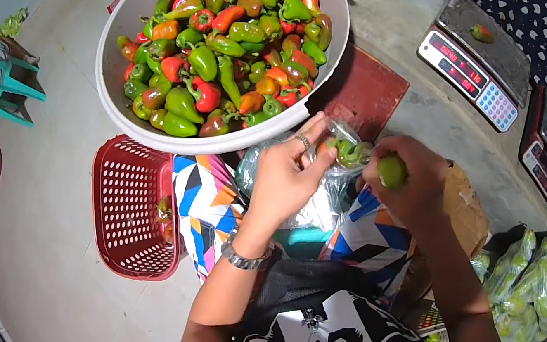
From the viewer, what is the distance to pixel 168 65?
41.4 centimetres

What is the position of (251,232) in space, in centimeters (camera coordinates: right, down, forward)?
(-2.8, 7.7, 31.5)

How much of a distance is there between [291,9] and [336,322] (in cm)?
56.8

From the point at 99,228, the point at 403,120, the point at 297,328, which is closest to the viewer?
the point at 297,328

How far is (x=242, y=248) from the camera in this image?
31.7 centimetres

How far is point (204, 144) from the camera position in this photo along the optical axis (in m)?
0.414

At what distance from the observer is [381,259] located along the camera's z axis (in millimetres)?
433

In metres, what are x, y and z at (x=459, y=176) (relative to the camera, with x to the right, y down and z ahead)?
(0.638, 0.021, 0.709)

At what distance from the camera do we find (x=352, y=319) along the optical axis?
275 millimetres

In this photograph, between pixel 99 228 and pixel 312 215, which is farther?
pixel 99 228

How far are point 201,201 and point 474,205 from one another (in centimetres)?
90.1

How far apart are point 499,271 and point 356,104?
2.507ft

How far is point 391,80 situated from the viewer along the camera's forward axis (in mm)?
568

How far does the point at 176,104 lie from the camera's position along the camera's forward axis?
0.401 metres

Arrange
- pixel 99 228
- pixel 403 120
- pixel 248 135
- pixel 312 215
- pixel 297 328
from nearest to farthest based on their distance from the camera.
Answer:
pixel 297 328 < pixel 248 135 < pixel 312 215 < pixel 99 228 < pixel 403 120

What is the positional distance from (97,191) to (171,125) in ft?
1.506

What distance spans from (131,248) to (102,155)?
0.334 m

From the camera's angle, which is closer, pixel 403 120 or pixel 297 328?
pixel 297 328

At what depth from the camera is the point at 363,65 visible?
576mm

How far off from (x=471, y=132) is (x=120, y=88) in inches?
34.75

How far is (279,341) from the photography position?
307 millimetres

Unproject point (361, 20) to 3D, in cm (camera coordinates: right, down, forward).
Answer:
(23.0, -39.9, 56.0)
